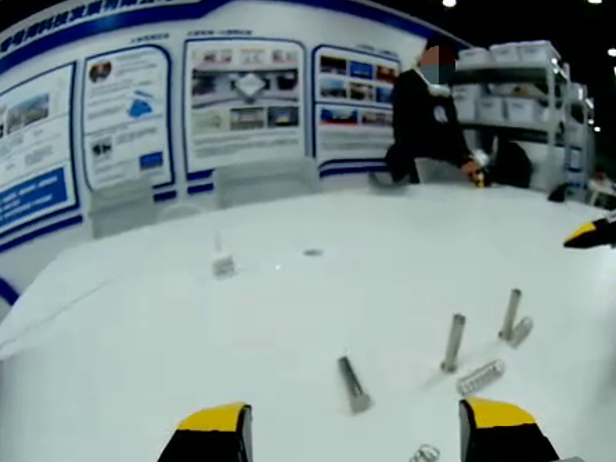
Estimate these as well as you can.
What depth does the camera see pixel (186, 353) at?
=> 0.278m.
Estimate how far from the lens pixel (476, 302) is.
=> 0.327m.
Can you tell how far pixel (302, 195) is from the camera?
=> 1.186m.
